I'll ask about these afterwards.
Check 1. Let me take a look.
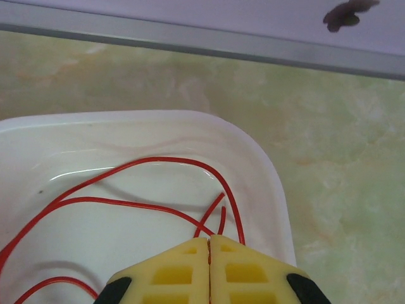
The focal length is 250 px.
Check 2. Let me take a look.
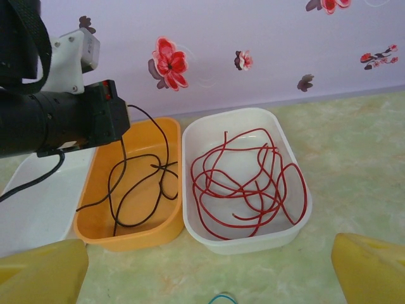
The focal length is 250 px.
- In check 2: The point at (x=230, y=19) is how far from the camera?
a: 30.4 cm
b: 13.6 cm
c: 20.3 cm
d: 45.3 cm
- d
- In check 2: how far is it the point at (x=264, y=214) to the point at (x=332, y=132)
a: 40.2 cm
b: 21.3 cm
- b
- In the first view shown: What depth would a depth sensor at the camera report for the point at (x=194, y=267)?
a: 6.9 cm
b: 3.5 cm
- a
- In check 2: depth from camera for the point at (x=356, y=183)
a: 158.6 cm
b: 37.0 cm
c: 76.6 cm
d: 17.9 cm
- b
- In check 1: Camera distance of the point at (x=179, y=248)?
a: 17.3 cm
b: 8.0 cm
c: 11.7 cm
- b
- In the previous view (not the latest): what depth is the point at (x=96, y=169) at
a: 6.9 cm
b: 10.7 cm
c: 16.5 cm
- c
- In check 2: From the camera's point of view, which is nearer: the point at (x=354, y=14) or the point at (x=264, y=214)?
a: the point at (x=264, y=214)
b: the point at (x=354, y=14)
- a
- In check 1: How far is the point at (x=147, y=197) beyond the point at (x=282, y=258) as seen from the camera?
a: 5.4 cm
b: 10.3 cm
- a
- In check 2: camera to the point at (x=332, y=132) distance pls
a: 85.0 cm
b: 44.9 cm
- b
